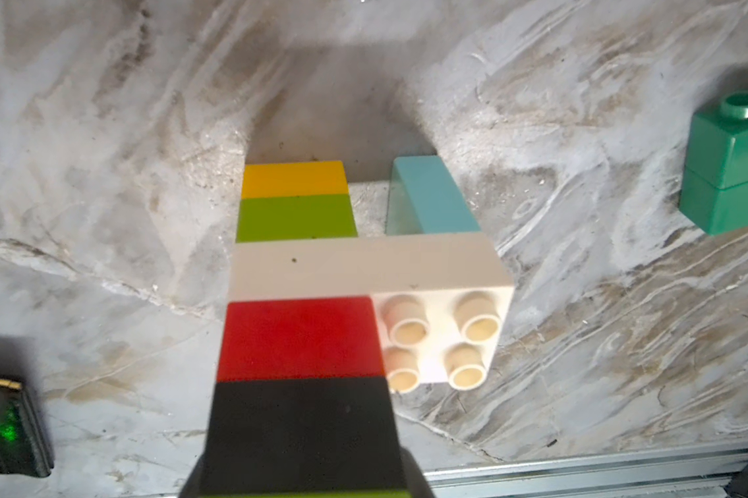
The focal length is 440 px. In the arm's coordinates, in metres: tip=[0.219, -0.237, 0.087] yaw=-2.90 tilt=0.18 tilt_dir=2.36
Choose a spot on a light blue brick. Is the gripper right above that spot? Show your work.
Light blue brick: at (427, 206)
Spot straight below the gripper: (286, 230)
Error right in the image: about 0.039 m
Error up in the image: about 0.026 m
Image right, in the arm's axes = (cos(yaw), sin(yaw)) = (cos(-2.90), sin(-2.90)) = (-0.971, -0.239)
Image up, in the arm's axes = (-sin(yaw), cos(yaw)) = (0.239, -0.971)
Move = error right * image right + error up * image up = 0.039 * (-0.971, -0.239) + 0.026 * (0.239, -0.971) = (-0.032, -0.035) m
Target = tip + move = (0.219, -0.237) + (-0.032, -0.035) = (0.187, -0.272) m
Length of the move = sqrt((-0.032)^2 + (-0.035)^2) = 0.047 m
Lined up (within 0.02 m)? 0.047 >= 0.02, so no
